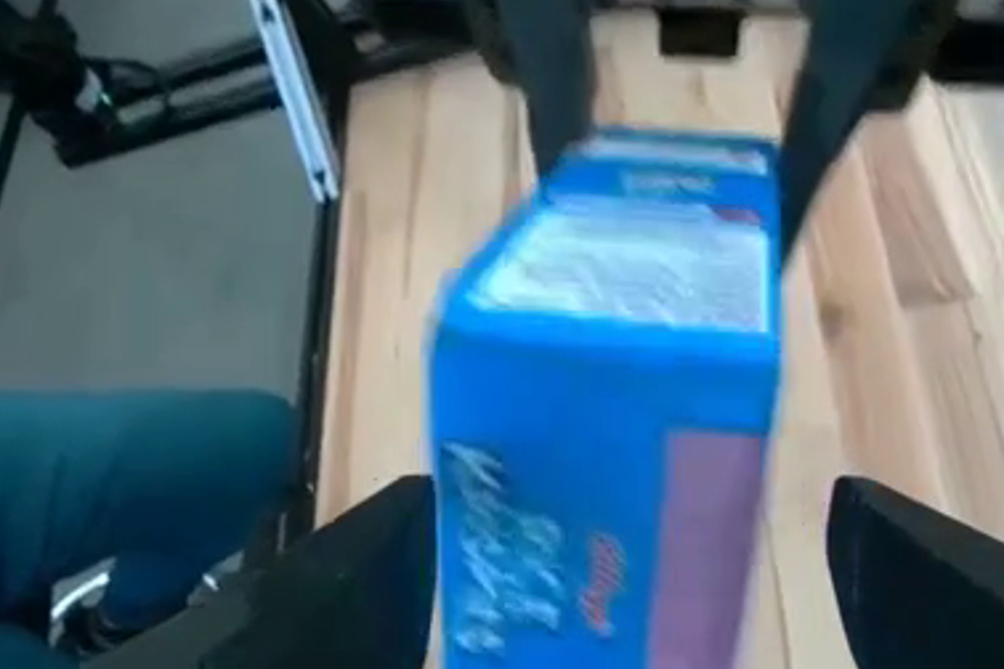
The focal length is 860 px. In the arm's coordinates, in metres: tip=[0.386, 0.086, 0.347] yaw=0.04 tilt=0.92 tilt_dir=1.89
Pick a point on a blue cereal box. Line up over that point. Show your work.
Blue cereal box: at (609, 341)
Where the gripper would land: (638, 515)
Gap right in the image: about 0.003 m
Gap up in the image: about 0.014 m
Image right, in the arm's axes = (cos(yaw), sin(yaw)) = (cos(0.04), sin(0.04)) = (0.999, 0.040)
Image up, in the arm's axes = (-sin(yaw), cos(yaw)) = (-0.040, 0.999)
Move = gap right * image right + gap up * image up = 0.003 * (0.999, 0.040) + 0.014 * (-0.040, 0.999) = (0.002, 0.014) m
Goal = tip + move = (0.386, 0.086) + (0.002, 0.014) = (0.388, 0.100) m
Length of the move = sqrt(0.002^2 + 0.014^2) = 0.014 m
Lined up before the move (within 0.02 m)? 0.014 < 0.02, so yes
